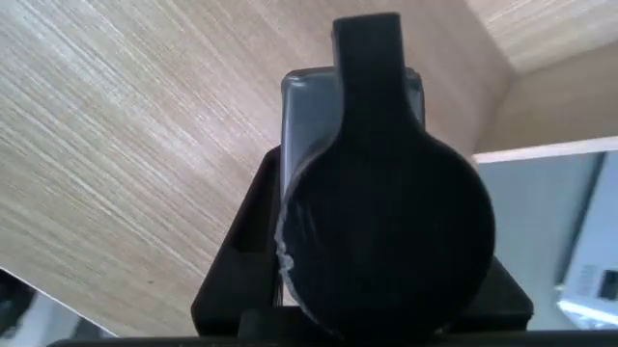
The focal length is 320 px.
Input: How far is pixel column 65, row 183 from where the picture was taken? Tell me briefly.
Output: Measured from the camera, pixel column 65, row 183 is 21.1 centimetres away.
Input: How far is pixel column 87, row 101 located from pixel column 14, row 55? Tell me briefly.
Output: As the crow flies, pixel column 87, row 101 to pixel column 14, row 55 is 4.9 centimetres.
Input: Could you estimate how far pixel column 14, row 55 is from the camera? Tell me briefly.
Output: The estimated depth of pixel column 14, row 55 from the camera is 20.5 centimetres.
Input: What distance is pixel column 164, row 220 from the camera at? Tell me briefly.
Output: The distance from the camera to pixel column 164, row 220 is 23.4 centimetres.
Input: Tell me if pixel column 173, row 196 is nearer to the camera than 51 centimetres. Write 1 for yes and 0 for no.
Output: 1
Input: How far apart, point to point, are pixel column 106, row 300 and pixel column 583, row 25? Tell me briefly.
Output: Pixel column 106, row 300 and pixel column 583, row 25 sit about 50.5 centimetres from each other.
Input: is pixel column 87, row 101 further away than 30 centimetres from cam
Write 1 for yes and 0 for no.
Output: 0
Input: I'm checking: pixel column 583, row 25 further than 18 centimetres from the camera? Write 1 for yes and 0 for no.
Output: 1
